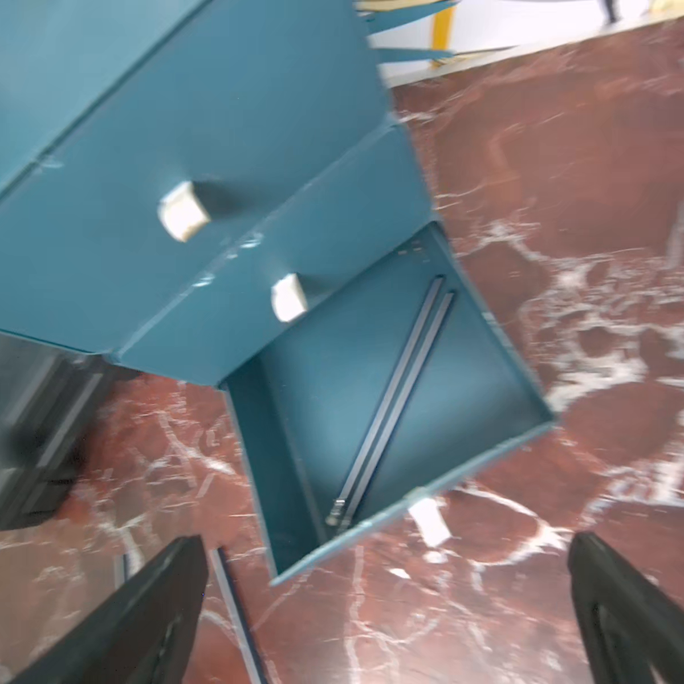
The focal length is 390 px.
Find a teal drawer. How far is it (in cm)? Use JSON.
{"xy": [308, 390], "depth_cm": 32.1}
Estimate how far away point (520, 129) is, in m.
0.33
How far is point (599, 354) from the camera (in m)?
0.25
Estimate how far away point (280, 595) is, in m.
0.29
